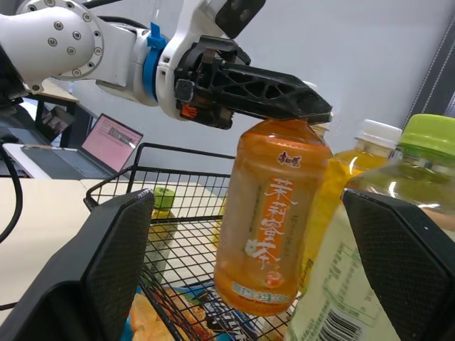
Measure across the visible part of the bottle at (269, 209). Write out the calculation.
Actual size ≈ 12.3 cm
Endpoints: (245, 311), (291, 120)
Size in pixels = √((291 − 245)² + (311 − 120)²) = 196 px
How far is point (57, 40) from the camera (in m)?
0.208
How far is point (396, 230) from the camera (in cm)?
7.3
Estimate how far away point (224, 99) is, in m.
0.178
